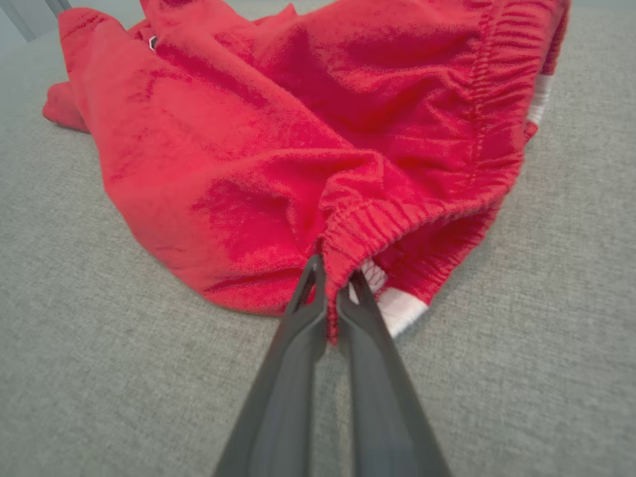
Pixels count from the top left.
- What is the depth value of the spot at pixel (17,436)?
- The depth is 11.5cm.
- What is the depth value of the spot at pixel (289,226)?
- The depth is 12.1cm.
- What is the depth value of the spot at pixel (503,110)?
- The depth is 10.1cm.
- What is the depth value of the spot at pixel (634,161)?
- The depth is 12.6cm.
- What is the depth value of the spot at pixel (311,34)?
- The depth is 12.1cm.
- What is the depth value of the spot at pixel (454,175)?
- The depth is 11.2cm.
